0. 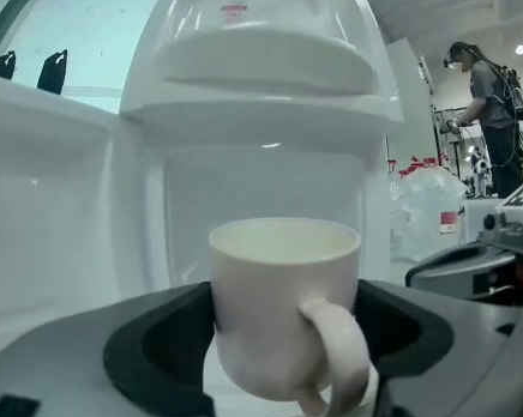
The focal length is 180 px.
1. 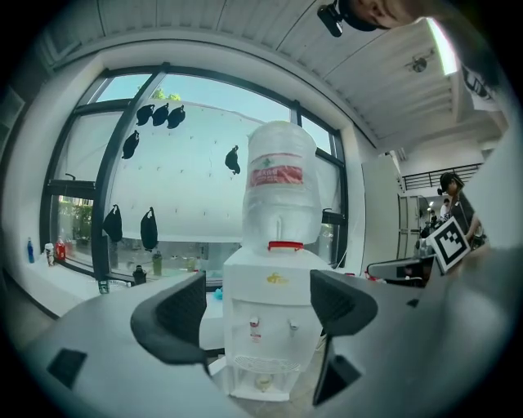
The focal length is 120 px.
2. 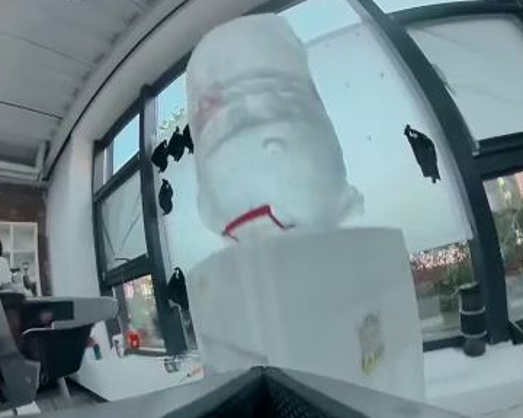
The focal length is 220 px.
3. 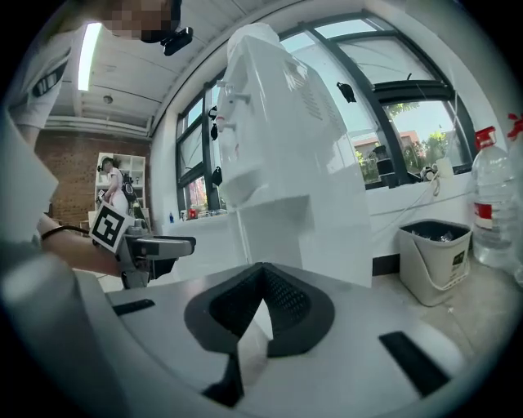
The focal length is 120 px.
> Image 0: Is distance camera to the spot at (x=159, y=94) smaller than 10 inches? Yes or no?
yes
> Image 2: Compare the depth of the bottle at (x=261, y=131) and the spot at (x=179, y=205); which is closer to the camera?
The bottle at (x=261, y=131) is the nearer one.
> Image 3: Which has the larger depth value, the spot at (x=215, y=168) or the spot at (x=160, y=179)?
The farther one is the spot at (x=160, y=179).
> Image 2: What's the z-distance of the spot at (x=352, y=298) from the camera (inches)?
Roughly 8.1 inches.
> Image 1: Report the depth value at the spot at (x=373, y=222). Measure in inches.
I'd estimate 48.4 inches.
